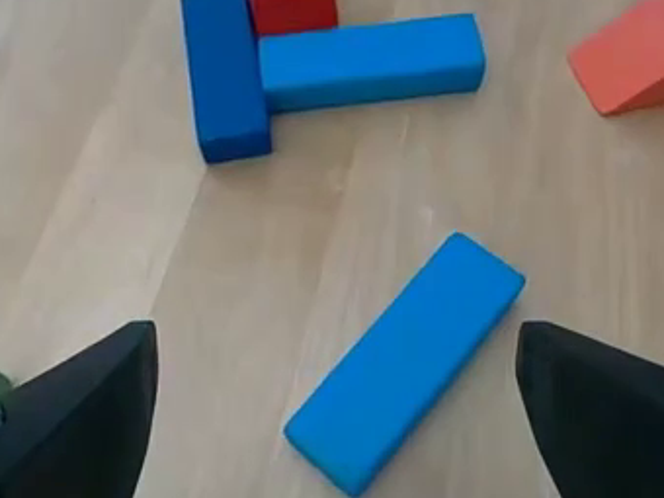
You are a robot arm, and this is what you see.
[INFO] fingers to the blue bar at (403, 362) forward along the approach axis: 5.1 centimeters.
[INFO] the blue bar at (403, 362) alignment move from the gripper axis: Right: 2.4 centimeters / down: 3.0 centimeters.
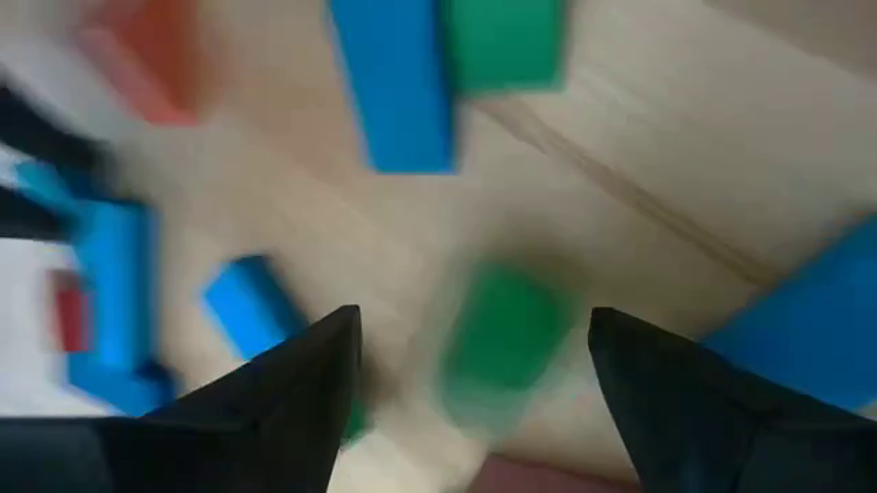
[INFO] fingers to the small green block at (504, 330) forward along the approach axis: 0.8 centimeters.
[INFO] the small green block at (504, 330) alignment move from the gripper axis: Right: 0.7 centimeters / down: 0.5 centimeters.
